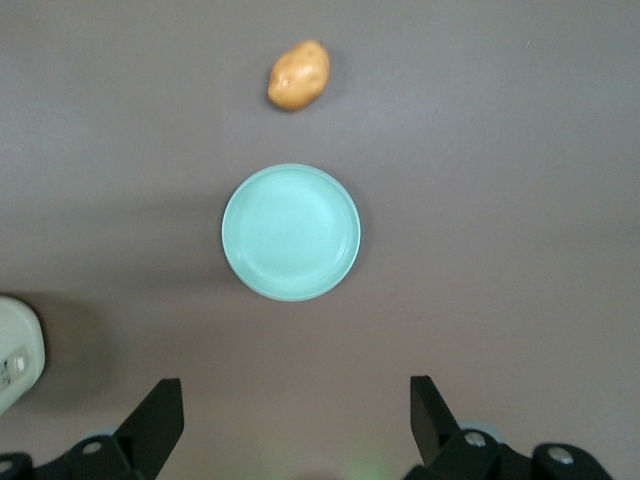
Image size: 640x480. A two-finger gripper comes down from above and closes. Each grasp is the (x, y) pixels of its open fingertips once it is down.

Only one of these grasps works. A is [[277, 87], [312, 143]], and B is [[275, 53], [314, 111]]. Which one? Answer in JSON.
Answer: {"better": "B", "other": "finger_hits_object"}

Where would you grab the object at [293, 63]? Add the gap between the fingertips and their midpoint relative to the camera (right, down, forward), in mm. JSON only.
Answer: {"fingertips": [[281, 50], [317, 107]], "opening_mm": 86, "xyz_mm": [-33, -215, 512]}

